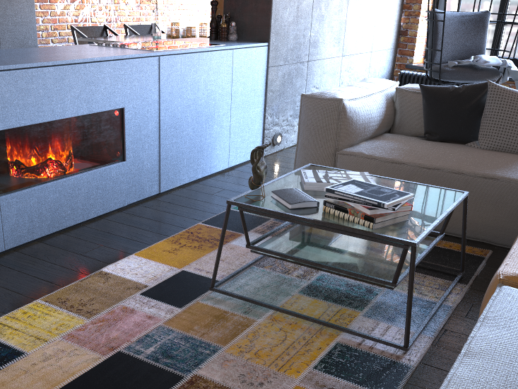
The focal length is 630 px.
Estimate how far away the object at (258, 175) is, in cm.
247.1
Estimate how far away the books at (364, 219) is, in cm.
236.6
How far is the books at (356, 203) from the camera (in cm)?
234.3
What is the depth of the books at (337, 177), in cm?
274.6
